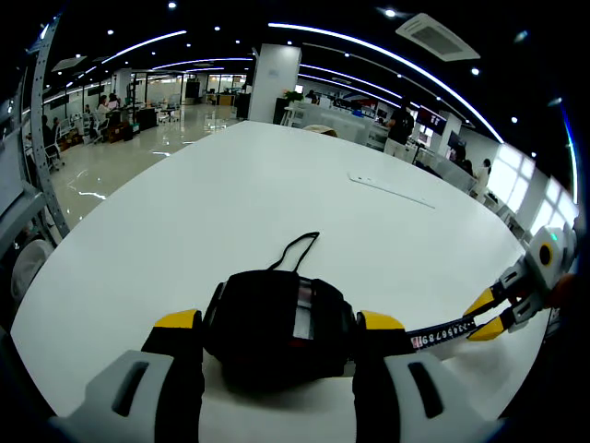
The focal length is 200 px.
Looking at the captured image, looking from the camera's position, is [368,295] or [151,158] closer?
[368,295]

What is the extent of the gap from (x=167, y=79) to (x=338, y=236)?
6.730 m

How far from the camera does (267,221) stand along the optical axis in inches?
10.25

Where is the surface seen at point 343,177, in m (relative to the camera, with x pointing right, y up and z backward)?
(0.138, 0.122, -0.460)

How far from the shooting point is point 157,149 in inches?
97.69

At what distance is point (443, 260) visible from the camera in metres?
0.268

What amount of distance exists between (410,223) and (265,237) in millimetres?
304

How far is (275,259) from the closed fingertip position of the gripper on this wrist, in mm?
99

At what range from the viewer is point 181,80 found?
416.1 centimetres

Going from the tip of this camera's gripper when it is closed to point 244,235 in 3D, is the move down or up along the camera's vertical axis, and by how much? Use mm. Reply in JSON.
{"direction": "up", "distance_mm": 48}

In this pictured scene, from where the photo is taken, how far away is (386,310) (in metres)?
0.177

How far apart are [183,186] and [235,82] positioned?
6636 millimetres

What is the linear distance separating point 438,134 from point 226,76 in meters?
6.253

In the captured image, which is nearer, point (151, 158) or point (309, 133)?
point (309, 133)

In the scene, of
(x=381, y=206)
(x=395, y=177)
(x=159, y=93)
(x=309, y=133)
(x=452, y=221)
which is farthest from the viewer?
(x=159, y=93)

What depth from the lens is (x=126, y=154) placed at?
2241 millimetres

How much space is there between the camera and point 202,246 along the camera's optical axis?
20.2 cm

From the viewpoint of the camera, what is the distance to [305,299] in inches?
3.44

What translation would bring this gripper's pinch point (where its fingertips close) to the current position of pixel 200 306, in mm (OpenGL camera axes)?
(-80, -11, -32)

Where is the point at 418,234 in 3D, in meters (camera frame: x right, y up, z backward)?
(0.257, -0.016, -0.319)

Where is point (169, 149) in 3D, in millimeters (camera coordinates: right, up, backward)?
(-1836, 1189, -2452)

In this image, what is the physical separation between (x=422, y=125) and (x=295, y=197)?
13.776 feet

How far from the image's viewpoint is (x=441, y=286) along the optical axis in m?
0.215

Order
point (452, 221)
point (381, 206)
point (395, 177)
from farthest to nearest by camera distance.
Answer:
point (395, 177) → point (452, 221) → point (381, 206)

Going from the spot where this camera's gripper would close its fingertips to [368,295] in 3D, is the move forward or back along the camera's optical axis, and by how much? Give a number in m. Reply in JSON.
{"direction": "forward", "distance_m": 0.075}

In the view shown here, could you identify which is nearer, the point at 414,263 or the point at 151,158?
the point at 414,263

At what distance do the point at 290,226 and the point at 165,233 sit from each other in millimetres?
164
